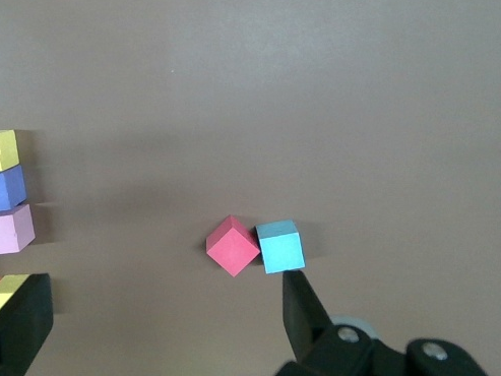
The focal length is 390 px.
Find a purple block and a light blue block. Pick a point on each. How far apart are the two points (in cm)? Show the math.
Purple block: pixel (5, 231), depth: about 60.8 cm
Light blue block: pixel (280, 246), depth: about 60.4 cm
Offset in the image plane: about 42.8 cm
Depth offset = 60.8 - 60.4 = 0.4 cm
Distance = sqrt(offset in the image plane^2 + depth offset^2) = sqrt(42.8^2 + 0.4^2) = 42.8 cm
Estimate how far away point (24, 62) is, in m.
0.634
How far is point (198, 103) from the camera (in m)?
0.633
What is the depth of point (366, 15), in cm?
60.6
